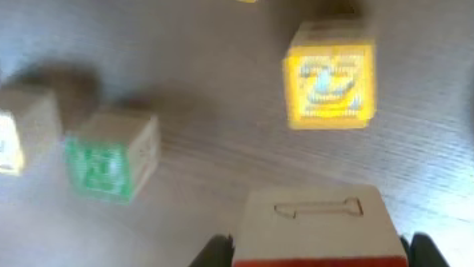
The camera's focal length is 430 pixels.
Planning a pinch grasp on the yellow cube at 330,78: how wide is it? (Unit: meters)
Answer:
0.032
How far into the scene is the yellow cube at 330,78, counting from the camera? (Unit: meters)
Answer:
0.157
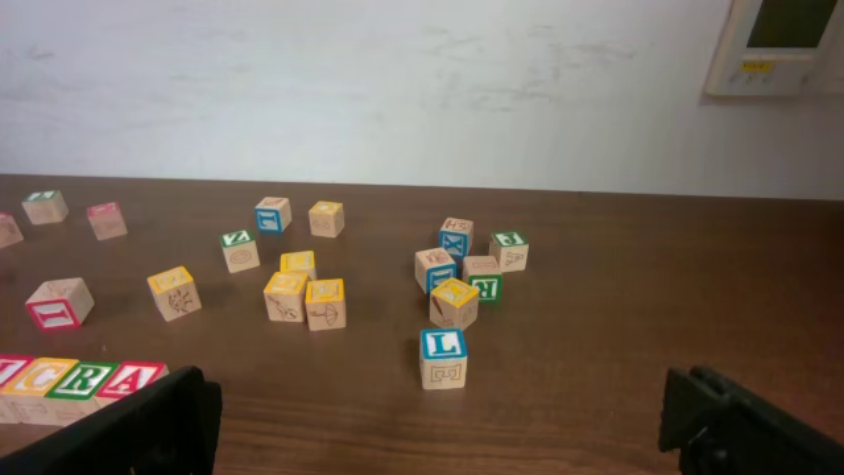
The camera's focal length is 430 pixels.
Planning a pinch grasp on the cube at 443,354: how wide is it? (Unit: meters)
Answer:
0.032
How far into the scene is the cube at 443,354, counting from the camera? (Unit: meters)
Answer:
0.294
